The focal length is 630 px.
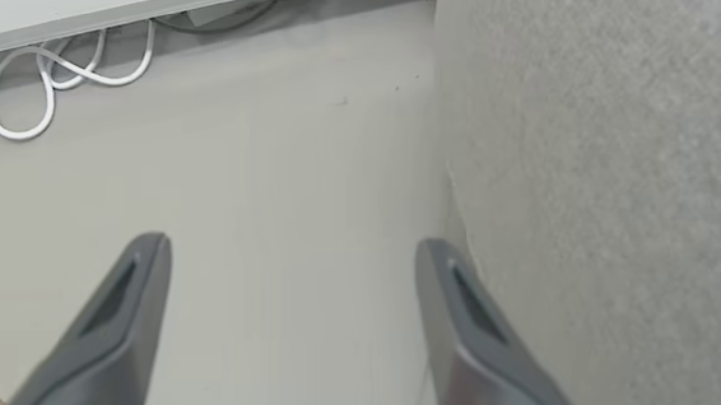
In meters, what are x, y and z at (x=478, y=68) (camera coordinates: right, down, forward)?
(0.052, -0.060, 0.288)

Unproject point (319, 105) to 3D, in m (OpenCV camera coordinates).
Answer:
(-0.043, -0.097, 0.621)

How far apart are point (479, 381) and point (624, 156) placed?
0.12 m

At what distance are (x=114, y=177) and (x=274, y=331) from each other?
9.48 inches

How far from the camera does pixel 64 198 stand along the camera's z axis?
569 millimetres

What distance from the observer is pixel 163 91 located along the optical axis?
25.69 inches

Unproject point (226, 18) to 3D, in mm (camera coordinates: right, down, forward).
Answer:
(-158, -215, 718)

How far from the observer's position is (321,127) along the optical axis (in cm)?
60.0

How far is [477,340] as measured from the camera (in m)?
0.08

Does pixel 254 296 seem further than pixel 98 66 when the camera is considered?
No

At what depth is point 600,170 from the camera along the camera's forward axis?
0.18 meters

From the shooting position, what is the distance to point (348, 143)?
0.59 m

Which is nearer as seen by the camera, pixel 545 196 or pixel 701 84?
pixel 701 84

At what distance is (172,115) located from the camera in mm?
628

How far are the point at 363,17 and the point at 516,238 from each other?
49.9 centimetres

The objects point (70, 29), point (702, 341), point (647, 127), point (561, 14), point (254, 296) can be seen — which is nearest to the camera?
point (702, 341)

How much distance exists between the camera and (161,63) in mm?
684

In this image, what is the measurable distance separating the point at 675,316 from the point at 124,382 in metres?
0.13

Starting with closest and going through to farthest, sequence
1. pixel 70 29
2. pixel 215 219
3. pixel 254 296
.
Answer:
pixel 254 296 < pixel 215 219 < pixel 70 29

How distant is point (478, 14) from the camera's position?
0.906ft

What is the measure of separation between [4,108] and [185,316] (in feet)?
1.21

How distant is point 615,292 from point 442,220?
0.34 metres

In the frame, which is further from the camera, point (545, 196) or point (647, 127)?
point (545, 196)
